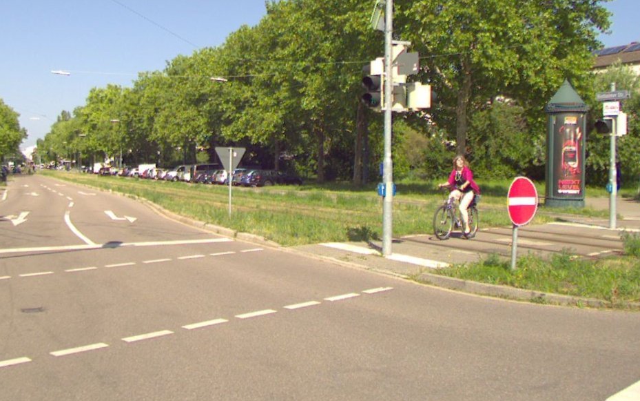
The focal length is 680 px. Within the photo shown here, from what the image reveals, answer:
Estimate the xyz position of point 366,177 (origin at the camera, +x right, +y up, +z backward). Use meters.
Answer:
(3.48, 1.86, -56.66)

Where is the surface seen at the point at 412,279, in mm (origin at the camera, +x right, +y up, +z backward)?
(1133, -966, -9195)

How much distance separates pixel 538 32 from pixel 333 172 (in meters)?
37.7

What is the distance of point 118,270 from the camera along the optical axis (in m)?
9.40

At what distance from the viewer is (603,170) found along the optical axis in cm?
5557

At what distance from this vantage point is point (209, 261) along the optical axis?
10.5 meters

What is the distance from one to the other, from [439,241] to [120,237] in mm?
6528

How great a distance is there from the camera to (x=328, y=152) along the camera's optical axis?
2973 inches

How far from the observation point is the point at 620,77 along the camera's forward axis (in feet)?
170

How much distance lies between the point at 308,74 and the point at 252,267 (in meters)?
35.4

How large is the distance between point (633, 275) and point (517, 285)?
212cm

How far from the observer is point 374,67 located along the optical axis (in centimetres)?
1204

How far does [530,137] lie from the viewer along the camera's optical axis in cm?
6542

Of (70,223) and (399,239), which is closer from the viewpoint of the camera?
(399,239)

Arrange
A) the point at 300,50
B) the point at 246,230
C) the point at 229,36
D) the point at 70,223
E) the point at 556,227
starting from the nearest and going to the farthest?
the point at 246,230, the point at 70,223, the point at 556,227, the point at 300,50, the point at 229,36

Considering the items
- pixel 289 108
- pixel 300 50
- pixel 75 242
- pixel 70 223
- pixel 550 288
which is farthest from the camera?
pixel 289 108

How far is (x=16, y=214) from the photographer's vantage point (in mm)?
19530

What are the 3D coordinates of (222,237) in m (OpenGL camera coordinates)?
(-2.02, -0.73, -14.09)

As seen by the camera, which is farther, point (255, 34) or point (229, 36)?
point (229, 36)

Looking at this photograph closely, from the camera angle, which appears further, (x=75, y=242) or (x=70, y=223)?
(x=70, y=223)

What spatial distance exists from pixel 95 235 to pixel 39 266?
14.8ft

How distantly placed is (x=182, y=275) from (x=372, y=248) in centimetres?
426

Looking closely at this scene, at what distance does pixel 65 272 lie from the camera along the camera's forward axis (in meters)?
9.17
